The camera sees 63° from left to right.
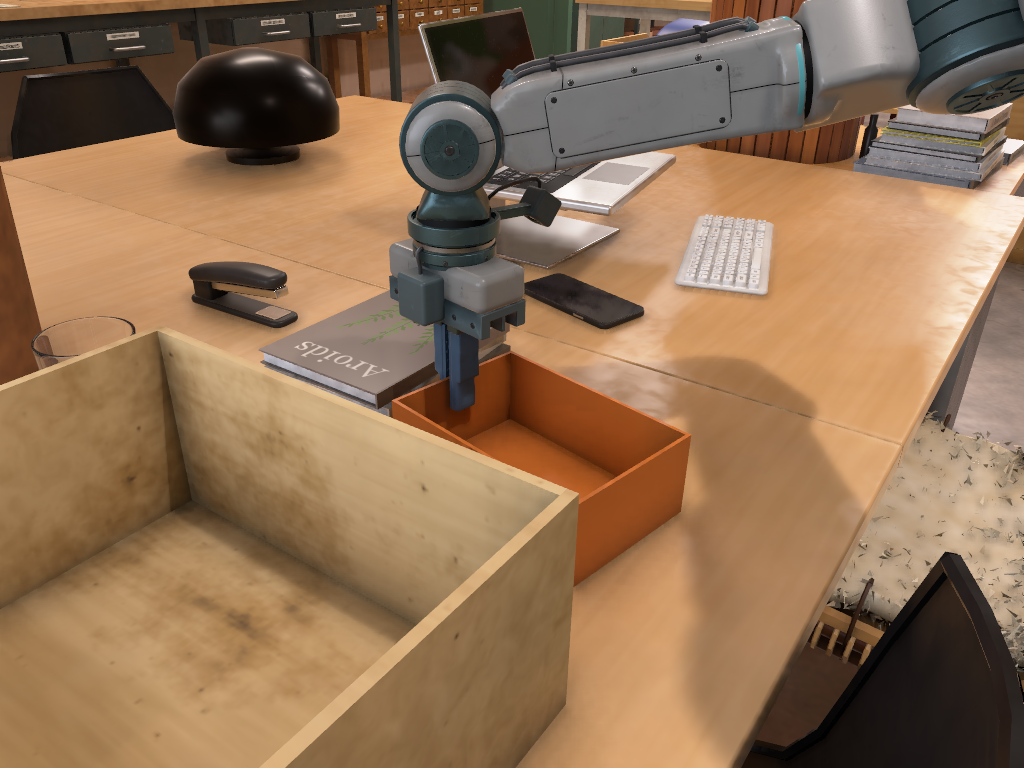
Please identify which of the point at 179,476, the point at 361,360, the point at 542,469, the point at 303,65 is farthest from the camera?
the point at 303,65

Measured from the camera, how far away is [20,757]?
445mm

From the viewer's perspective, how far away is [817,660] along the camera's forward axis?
1489 millimetres

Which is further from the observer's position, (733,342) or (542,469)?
(733,342)

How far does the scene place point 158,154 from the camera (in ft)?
5.382

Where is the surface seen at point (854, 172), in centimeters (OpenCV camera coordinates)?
(64.9, -40.1, 159.3)

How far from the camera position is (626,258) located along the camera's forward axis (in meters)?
1.157

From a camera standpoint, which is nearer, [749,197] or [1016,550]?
[1016,550]

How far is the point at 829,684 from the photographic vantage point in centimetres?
144.1

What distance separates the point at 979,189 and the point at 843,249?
55.2 centimetres

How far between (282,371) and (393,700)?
1.662ft

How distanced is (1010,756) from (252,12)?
3.837 m

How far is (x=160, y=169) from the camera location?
1.541 metres

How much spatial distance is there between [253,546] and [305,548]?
0.157ft

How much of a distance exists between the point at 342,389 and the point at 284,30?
11.191ft

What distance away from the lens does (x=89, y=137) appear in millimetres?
2075

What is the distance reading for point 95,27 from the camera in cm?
302.3

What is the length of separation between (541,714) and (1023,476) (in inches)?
39.37

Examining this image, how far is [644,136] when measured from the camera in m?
0.581

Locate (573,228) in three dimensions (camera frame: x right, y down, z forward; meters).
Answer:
(0.091, -0.231, 1.250)

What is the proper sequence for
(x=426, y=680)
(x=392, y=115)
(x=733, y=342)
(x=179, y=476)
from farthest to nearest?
1. (x=392, y=115)
2. (x=733, y=342)
3. (x=179, y=476)
4. (x=426, y=680)

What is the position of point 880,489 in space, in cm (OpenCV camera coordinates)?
(30.1, 8.6, 68.7)

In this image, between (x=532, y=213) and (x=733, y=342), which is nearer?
(x=532, y=213)
